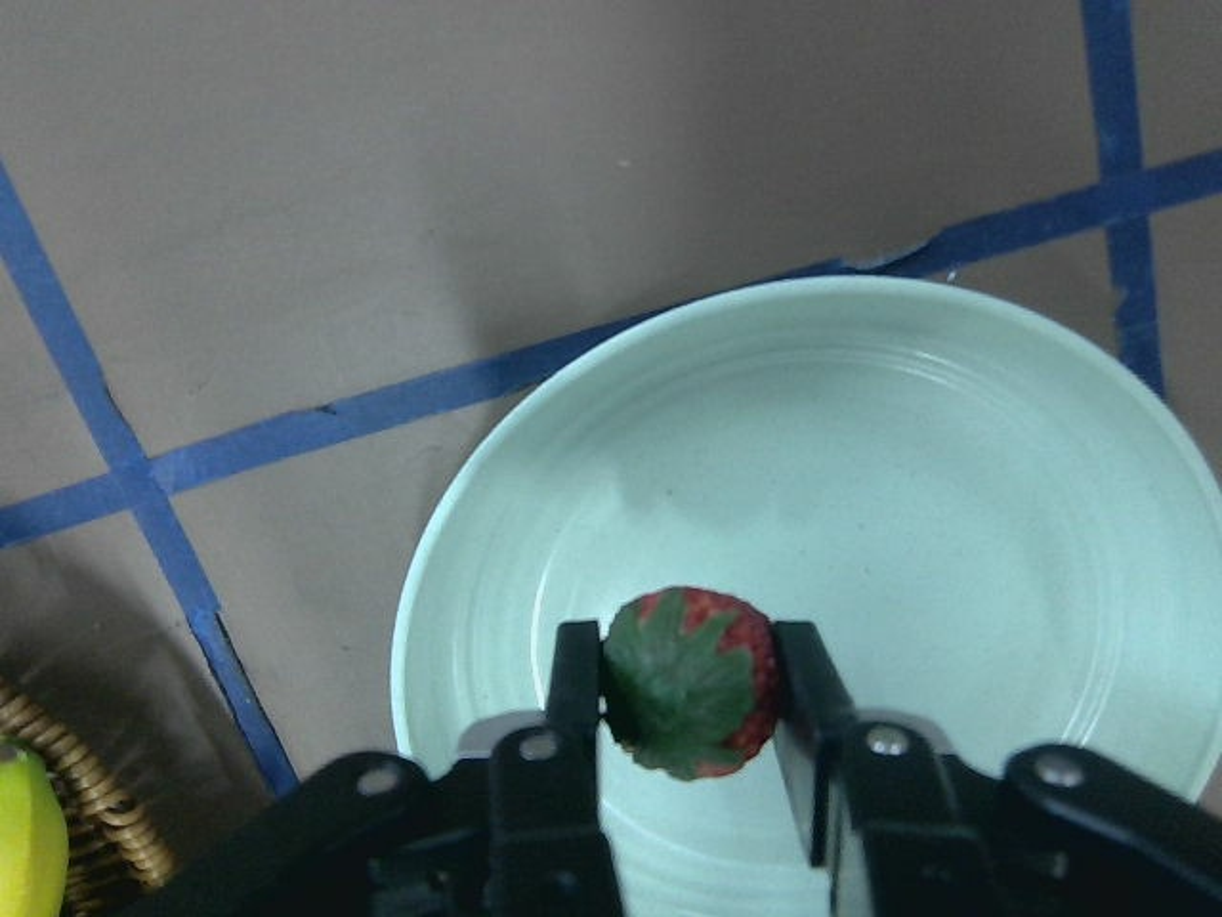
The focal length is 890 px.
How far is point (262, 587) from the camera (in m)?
0.220
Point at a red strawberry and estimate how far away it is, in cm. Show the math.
Position in the image: (690, 686)
Opposite edges: (691, 587), (691, 778)
Size in pixels = 778 − 587 = 191 px
Physical size ≈ 3.1 cm
Depth = focal length × physical size ÷ size in pixels = 890 × 3.1 ÷ 191 = 14.4 cm
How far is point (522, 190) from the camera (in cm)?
19.2
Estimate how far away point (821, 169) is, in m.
0.192
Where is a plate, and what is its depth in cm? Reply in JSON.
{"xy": [909, 467], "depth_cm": 20.9}
